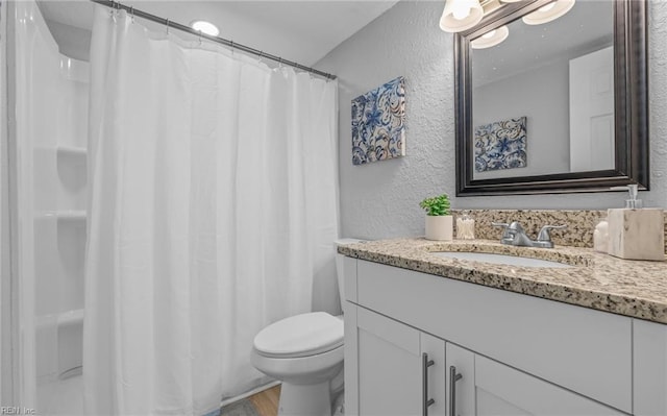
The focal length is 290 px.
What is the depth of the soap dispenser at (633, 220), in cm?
71.9
